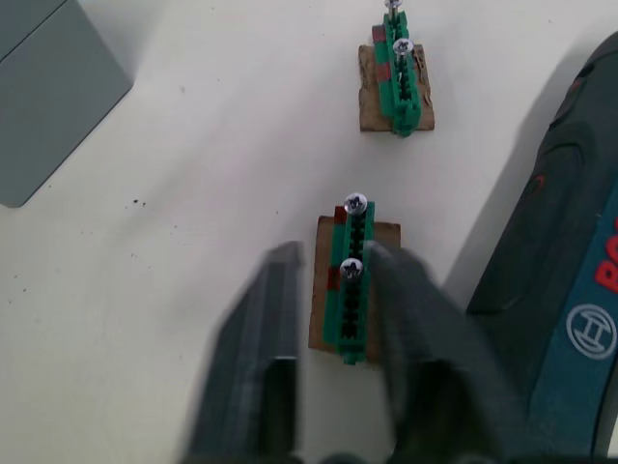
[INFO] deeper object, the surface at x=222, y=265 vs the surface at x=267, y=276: the surface at x=222, y=265
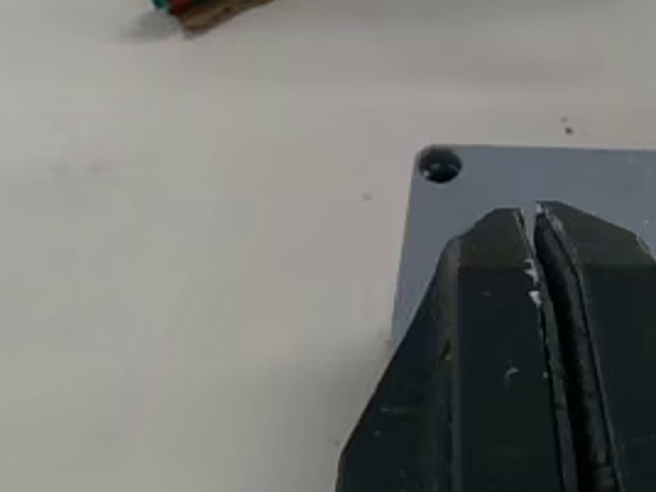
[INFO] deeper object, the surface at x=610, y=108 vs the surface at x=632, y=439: the surface at x=610, y=108
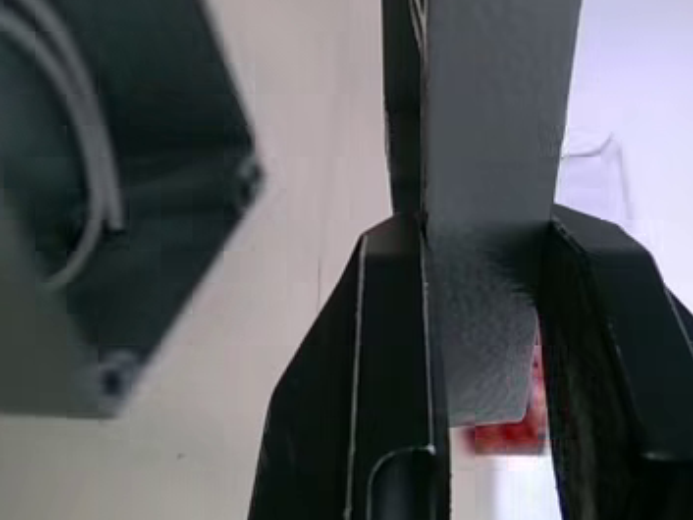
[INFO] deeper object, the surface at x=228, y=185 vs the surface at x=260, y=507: the surface at x=228, y=185
